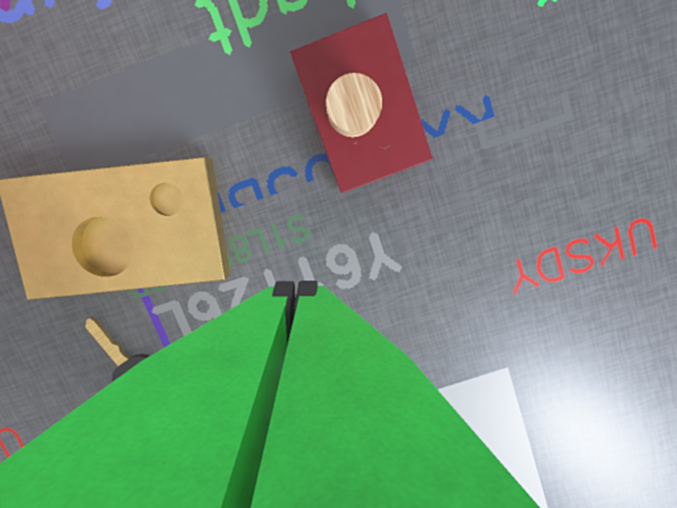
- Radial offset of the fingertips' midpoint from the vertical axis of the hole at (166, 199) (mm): 76 mm
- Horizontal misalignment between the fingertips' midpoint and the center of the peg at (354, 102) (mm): 68 mm
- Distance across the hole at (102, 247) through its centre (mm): 30 mm
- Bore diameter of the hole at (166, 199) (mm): 16 mm
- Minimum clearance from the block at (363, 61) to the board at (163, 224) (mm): 55 mm
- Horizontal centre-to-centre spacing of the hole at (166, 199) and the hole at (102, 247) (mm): 41 mm
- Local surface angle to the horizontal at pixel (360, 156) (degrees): 0°
